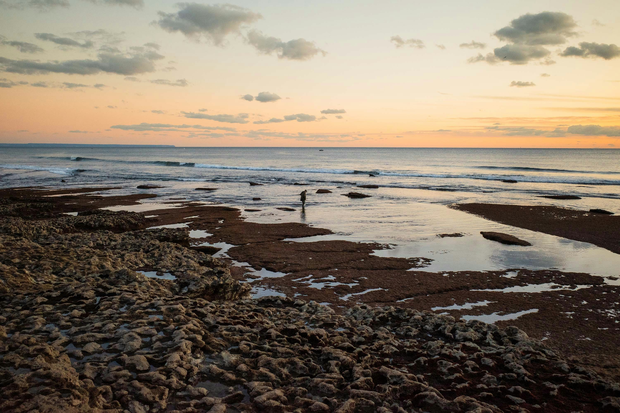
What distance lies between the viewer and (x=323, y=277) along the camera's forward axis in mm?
10586

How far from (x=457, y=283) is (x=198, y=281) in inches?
270

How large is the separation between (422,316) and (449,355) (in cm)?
150

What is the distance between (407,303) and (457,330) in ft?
6.86

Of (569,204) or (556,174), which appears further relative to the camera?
(556,174)

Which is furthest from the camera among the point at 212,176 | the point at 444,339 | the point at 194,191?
the point at 212,176

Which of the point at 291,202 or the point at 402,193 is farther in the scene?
the point at 402,193

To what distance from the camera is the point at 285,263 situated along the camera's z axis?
11.8 metres

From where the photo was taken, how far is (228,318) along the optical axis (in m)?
6.40

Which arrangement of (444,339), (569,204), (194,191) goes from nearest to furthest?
(444,339)
(569,204)
(194,191)

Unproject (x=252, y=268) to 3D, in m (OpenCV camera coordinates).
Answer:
(-1.82, 1.95, 11.47)

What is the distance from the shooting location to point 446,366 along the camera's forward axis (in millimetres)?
5406

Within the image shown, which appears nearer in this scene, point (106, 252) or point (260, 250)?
point (106, 252)

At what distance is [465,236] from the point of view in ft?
52.5

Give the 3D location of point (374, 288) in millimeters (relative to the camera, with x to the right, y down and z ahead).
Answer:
(1720, 2184, 9750)

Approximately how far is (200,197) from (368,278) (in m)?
21.7

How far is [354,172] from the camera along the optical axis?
61.8 m

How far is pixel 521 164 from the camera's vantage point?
78250 mm

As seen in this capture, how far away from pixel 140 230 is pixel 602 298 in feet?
49.5

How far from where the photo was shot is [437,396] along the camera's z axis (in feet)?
15.0

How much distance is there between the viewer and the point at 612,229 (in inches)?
700

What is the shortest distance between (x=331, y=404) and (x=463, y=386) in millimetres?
1911

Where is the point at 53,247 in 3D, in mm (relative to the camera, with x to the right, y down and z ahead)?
(-7279, 1175, 10344)
